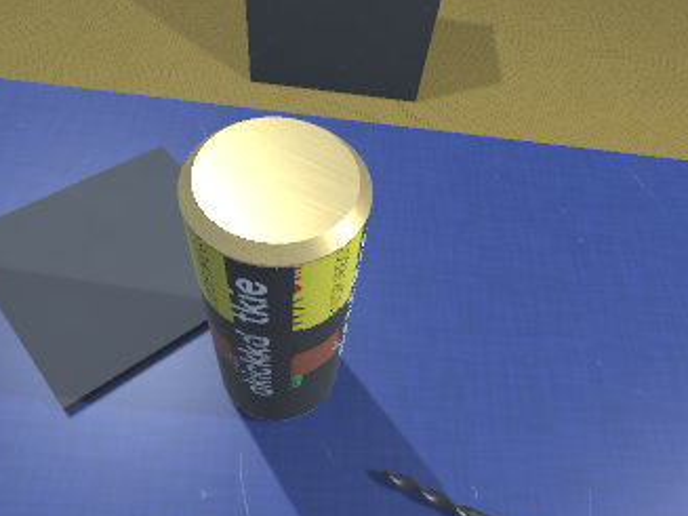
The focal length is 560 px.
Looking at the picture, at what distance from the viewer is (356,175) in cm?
15.7

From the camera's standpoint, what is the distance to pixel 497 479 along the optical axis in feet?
0.802

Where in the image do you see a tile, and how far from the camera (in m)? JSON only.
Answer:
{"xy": [95, 274], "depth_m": 0.279}

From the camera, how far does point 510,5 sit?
1.982 metres

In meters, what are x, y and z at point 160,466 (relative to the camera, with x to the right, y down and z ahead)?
(-0.075, 0.087, 0.237)

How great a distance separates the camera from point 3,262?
27.8 centimetres

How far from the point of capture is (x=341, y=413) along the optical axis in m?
0.255

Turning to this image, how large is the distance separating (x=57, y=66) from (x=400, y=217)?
1.570 metres

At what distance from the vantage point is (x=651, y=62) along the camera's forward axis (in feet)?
6.176

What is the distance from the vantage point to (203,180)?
0.151 meters

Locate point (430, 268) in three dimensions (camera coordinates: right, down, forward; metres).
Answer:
(0.048, 0.006, 0.304)

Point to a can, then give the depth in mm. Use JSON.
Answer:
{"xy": [276, 255], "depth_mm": 143}

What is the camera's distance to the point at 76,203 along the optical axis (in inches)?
11.84

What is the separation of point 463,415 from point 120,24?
5.827ft
